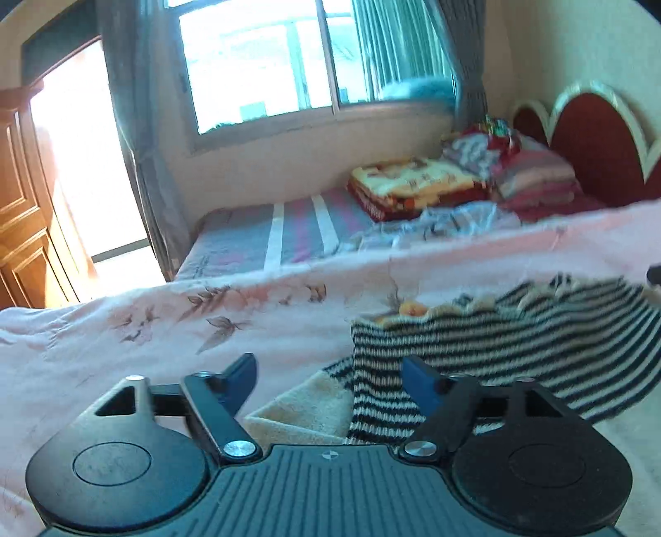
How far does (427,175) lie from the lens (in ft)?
4.016

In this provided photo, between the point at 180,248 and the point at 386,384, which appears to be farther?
the point at 180,248

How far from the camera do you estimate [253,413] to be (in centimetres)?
18.8

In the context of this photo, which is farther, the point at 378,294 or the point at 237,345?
the point at 378,294

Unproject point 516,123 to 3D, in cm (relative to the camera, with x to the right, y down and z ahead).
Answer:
(119.1, -104.4, 151.5)

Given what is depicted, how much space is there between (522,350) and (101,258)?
2.863 m

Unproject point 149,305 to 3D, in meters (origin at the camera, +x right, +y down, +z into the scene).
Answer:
(-0.218, 0.023, 0.328)

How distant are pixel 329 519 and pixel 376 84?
2065mm

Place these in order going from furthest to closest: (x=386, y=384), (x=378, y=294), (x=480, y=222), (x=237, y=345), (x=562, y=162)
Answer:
(x=562, y=162) → (x=480, y=222) → (x=378, y=294) → (x=237, y=345) → (x=386, y=384)

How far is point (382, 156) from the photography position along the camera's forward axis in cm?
165.1

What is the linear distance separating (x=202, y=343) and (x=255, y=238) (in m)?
1.041

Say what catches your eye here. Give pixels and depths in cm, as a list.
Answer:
- pink floral bedspread (207, 331): 28.4 cm
- small black-and-cream striped knit garment (496, 351): 19.4 cm

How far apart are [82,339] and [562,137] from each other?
78.34 inches

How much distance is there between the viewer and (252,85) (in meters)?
1.495

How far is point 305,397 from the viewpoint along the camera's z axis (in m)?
0.194

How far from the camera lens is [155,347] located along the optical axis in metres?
0.272

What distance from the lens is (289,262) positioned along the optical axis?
1.004 metres

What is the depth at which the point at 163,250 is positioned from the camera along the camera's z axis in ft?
5.274
